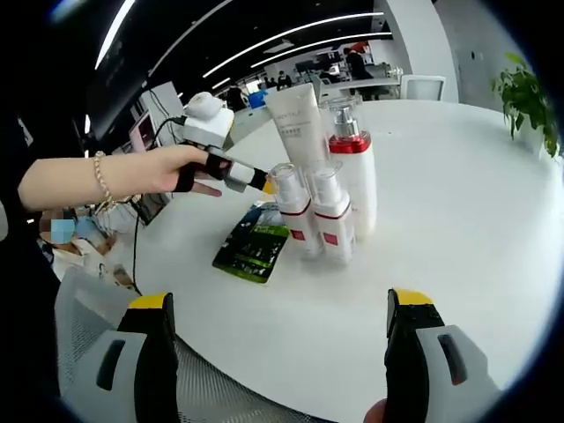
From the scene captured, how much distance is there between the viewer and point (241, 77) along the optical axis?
13.907 feet

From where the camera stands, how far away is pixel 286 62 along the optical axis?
3870 millimetres

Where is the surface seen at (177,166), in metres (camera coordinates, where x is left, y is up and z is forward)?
(0.137, 0.061, 0.221)

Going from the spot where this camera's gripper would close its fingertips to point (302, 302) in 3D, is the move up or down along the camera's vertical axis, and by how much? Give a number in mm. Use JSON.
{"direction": "down", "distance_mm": 44}

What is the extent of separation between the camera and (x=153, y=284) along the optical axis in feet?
0.974

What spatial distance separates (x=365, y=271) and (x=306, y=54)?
17.925ft

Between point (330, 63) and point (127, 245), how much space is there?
528.7cm

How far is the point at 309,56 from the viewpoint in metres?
3.608

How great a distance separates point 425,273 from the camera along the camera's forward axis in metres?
0.150

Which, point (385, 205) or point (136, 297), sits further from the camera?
point (136, 297)

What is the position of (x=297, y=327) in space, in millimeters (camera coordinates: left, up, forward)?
(-19, -120, 167)

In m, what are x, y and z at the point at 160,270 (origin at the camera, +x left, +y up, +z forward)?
(0.250, -0.122, 0.323)

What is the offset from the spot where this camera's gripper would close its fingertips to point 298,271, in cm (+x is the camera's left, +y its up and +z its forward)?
(-1.2, -1.8, 9.5)

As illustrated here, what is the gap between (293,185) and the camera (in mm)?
167

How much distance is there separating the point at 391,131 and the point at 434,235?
390 millimetres

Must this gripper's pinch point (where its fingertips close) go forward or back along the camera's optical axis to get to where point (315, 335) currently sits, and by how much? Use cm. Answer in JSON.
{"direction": "forward", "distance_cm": 2.6}

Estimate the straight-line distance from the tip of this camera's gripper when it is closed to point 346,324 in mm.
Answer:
81

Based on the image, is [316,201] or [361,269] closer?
[316,201]

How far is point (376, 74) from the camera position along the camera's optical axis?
8.021 feet

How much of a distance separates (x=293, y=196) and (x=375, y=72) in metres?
3.927

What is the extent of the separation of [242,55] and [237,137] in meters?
3.201

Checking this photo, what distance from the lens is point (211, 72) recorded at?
149.29 inches

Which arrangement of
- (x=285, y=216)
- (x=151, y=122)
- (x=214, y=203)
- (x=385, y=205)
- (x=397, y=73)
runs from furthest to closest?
(x=397, y=73) > (x=151, y=122) > (x=214, y=203) > (x=385, y=205) > (x=285, y=216)

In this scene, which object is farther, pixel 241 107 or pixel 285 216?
pixel 241 107

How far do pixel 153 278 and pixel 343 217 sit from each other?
14.85 inches

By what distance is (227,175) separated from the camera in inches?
9.64

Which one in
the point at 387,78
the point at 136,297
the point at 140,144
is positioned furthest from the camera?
the point at 387,78
